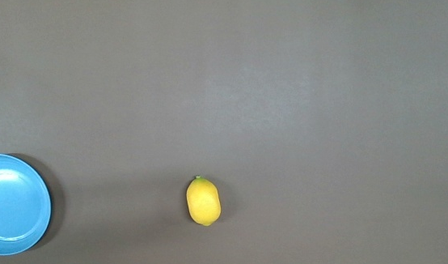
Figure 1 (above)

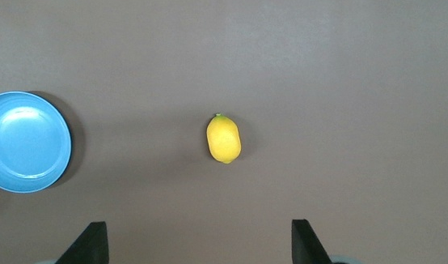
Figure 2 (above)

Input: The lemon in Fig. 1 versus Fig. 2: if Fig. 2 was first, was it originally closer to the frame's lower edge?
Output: no
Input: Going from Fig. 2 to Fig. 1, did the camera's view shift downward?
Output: no
